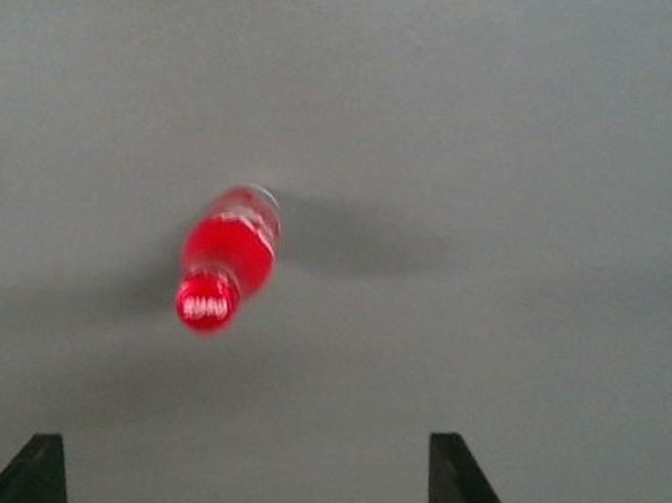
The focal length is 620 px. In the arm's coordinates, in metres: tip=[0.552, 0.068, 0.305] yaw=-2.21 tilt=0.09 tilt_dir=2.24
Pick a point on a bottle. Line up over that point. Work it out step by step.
Bottle: at (224, 254)
Where the gripper would land: (269, 260)
Gap right in the image ≈ -0.021 m
Gap up in the image ≈ 0.011 m
Image right, in the arm's axes = (cos(yaw), sin(yaw)) = (cos(-2.21), sin(-2.21)) = (-0.597, -0.803)
Image up, in the arm's axes = (-sin(yaw), cos(yaw)) = (0.803, -0.597)
Move = gap right × image right + gap up × image up = -0.021 × (-0.597, -0.803) + 0.011 × (0.803, -0.597) = (0.021, 0.010) m
New position = tip + move = (0.552, 0.068) + (0.021, 0.010) = (0.573, 0.078) m
Length of the move = √(0.021² + 0.010²) = 0.023 m
Lined up before the move (within 0.02 m)? 0.023 ≥ 0.02, so no
